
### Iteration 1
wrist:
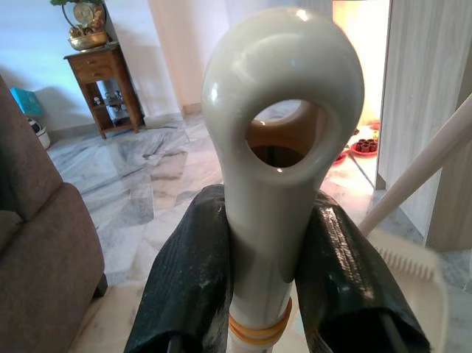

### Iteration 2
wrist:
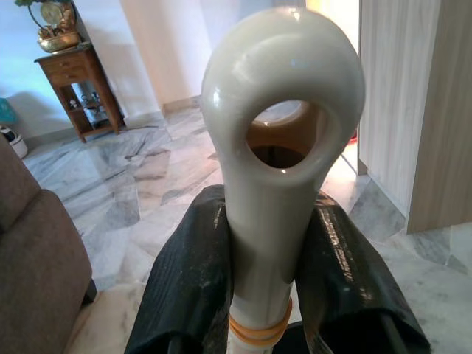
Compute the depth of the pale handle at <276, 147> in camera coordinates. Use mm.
68

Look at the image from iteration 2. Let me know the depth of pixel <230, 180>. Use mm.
64

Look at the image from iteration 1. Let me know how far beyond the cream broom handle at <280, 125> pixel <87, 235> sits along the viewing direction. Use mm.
887

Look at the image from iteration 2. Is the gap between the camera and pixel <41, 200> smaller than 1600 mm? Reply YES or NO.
YES.

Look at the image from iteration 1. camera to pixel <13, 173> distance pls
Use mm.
793

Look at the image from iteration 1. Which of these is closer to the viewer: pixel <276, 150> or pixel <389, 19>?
pixel <276, 150>

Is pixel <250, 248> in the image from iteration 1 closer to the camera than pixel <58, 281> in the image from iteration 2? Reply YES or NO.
YES.

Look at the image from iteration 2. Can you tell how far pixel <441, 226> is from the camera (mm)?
1012

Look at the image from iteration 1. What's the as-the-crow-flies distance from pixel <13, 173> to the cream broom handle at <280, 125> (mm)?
945

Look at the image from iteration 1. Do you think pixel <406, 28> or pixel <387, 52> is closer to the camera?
pixel <406, 28>

